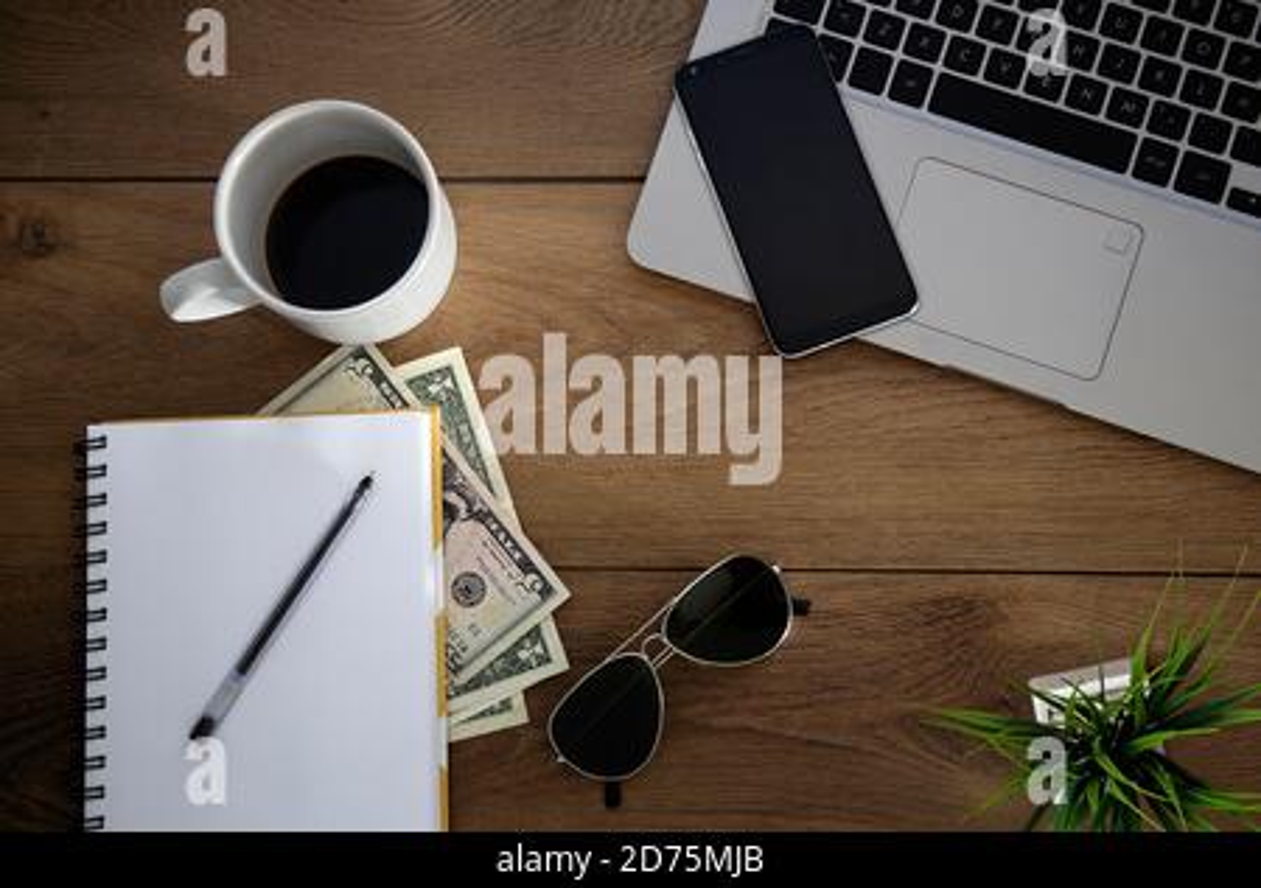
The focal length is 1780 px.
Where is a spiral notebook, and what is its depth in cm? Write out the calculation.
Location: (222, 584)
Edges: (256, 421), (273, 824)
Span in the image = √((273 − 256)² + (824 − 421)²) = 403 px
Physical span ≈ 18.7 cm
Distance from the camera = focal length × physical span ÷ span in the image = 1780 × 18.7 ÷ 403 = 82.6 cm
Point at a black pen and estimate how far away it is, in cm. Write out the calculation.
Location: (276, 617)
Edges: (194, 738), (371, 477)
Span in the image = √((371 − 194)² + (738 − 477)²) = 315 px
Physical span ≈ 14.5 cm
Distance from the camera = focal length × physical span ÷ span in the image = 1780 × 14.5 ÷ 315 = 81.9 cm
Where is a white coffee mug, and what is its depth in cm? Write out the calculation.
Location: (259, 200)
Edges: (163, 284), (441, 189)
Span in the image = √((441 − 163)² + (284 − 189)²) = 294 px
Physical span ≈ 13.0 cm
Distance from the camera = focal length × physical span ÷ span in the image = 1780 × 13.0 ÷ 294 = 78.7 cm
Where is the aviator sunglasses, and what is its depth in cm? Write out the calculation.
Location: (634, 682)
Edges: (559, 760), (777, 570)
Span in the image = √((777 − 559)² + (760 − 570)²) = 289 px
Physical span ≈ 13.5 cm
Distance from the camera = focal length × physical span ÷ span in the image = 1780 × 13.5 ÷ 289 = 83.1 cm
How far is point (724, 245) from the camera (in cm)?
84.2
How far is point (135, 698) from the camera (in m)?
0.824
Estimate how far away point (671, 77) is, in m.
0.865
